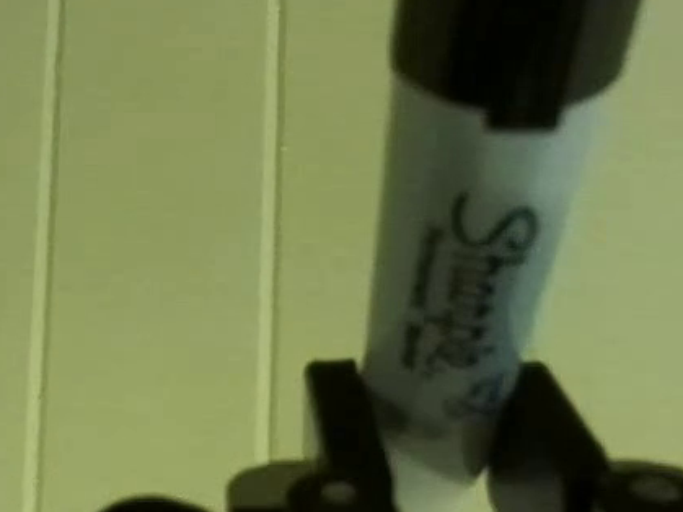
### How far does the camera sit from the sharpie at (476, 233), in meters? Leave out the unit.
0.13

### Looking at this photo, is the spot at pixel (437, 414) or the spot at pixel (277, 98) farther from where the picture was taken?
spot at pixel (277, 98)

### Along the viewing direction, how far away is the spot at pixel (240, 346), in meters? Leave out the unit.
0.39

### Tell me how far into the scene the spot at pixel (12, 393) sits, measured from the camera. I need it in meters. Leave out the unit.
0.41

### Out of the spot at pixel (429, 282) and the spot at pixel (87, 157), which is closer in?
spot at pixel (429, 282)

